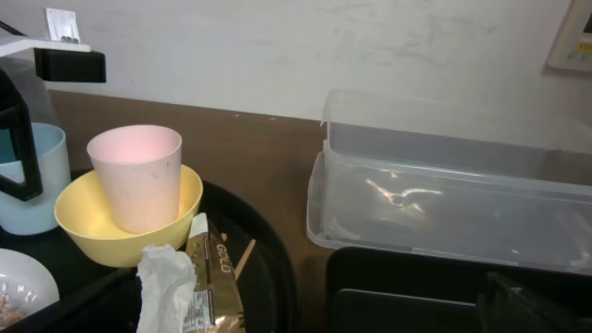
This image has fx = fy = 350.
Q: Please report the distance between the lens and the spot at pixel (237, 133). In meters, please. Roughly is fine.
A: Approximately 0.56 meters.
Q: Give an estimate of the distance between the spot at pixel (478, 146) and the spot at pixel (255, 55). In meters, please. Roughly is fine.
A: Around 0.37 meters, point to point.
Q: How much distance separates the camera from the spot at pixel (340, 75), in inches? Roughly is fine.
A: Depth: 23 inches.
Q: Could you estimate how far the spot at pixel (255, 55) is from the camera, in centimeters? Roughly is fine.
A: 58 centimeters.
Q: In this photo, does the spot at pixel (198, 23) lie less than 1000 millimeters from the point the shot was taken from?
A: yep
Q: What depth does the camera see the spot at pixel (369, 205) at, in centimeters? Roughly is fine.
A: Approximately 33 centimeters.
